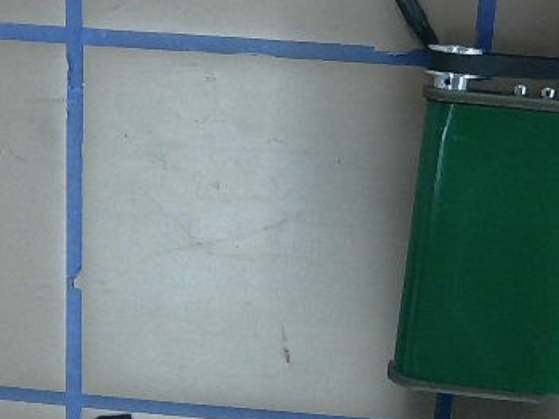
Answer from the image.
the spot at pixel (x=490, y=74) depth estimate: 35.4 cm
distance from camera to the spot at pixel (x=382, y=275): 46.1 cm
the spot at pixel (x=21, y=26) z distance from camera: 43.7 cm
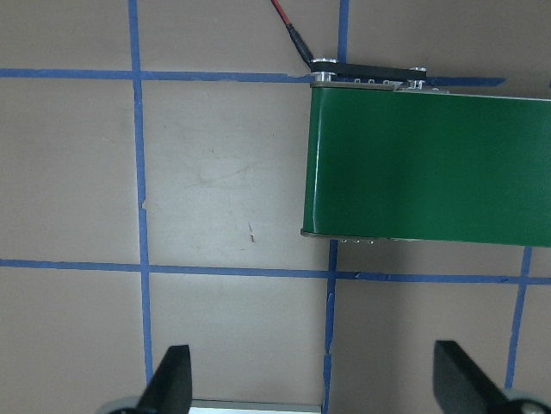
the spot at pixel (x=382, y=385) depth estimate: 53.5 cm
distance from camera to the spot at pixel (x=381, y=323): 51.7 cm
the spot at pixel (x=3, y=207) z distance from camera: 50.3 cm
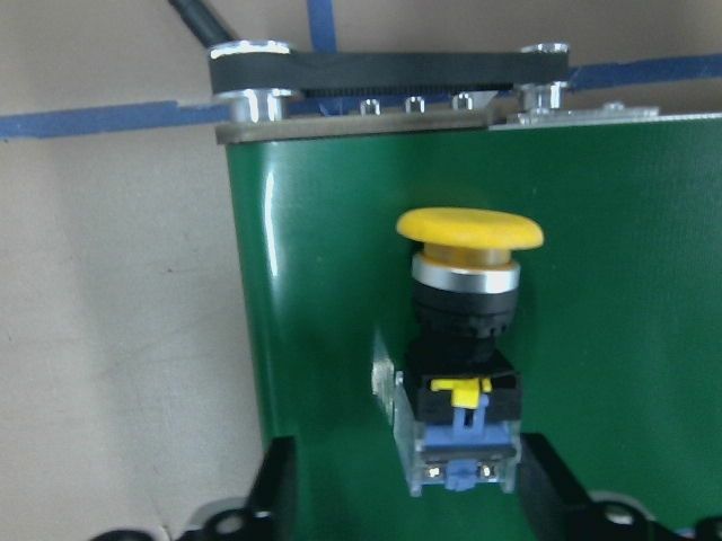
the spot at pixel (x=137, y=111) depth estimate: 21.2 cm
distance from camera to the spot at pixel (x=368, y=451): 17.6 cm
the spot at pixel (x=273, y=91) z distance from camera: 14.8 cm
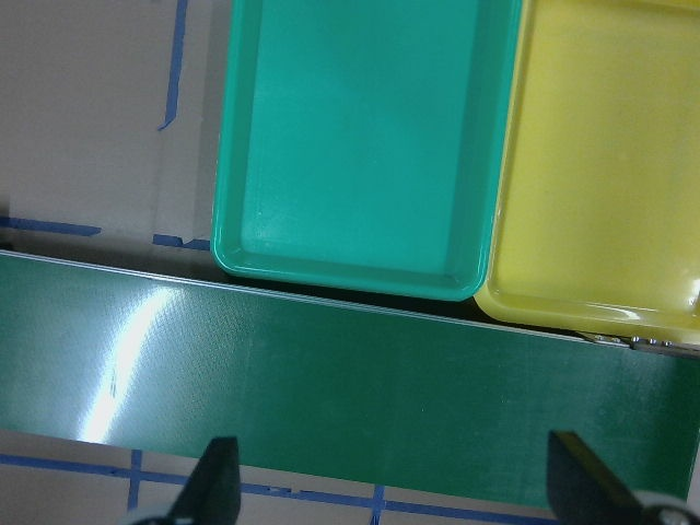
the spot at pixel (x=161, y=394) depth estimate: 43.0 cm
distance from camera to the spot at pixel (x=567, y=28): 46.7 cm
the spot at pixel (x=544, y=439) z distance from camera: 43.0 cm
